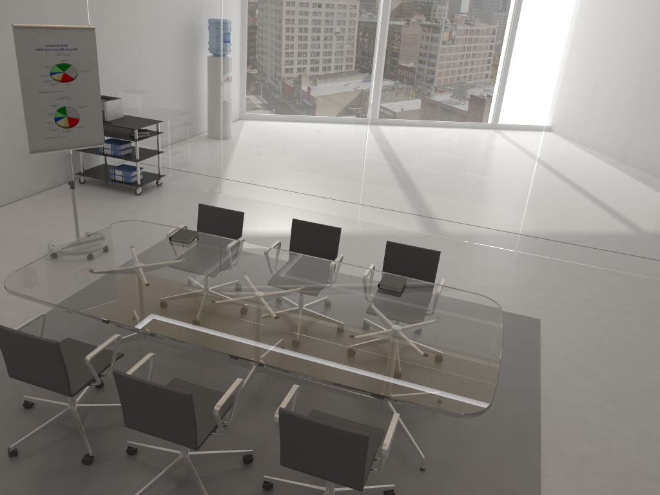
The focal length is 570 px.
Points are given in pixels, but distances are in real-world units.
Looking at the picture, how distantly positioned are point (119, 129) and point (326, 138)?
2.72 metres

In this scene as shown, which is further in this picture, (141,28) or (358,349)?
(141,28)

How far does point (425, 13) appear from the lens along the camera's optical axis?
591 cm

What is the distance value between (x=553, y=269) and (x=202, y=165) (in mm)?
4450

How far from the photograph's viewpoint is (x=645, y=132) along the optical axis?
18.6 ft

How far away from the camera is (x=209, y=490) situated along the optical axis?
3103 mm

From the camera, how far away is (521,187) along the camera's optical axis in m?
6.24

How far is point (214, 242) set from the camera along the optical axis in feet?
14.2

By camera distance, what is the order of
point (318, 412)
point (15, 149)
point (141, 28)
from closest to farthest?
1. point (318, 412)
2. point (15, 149)
3. point (141, 28)

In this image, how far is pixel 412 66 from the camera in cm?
614

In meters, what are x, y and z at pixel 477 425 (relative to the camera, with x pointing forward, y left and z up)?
(3.75, -0.97, -1.17)

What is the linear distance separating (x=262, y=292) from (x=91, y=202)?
4.07 metres

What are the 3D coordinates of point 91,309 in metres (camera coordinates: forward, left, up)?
(3.34, 1.40, -0.36)

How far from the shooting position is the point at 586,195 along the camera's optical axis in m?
6.05

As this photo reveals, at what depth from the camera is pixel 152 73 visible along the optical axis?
7179mm

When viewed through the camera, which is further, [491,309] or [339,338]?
[491,309]

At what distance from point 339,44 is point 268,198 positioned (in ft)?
6.85

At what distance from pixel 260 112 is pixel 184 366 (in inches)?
148

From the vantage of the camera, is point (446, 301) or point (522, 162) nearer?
point (446, 301)

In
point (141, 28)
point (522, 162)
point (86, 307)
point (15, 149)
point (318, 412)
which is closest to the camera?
point (318, 412)

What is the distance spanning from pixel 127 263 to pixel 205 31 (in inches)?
153

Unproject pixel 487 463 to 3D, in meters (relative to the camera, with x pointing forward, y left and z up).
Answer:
(3.45, -0.95, -1.31)

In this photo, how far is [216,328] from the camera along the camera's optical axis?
326cm
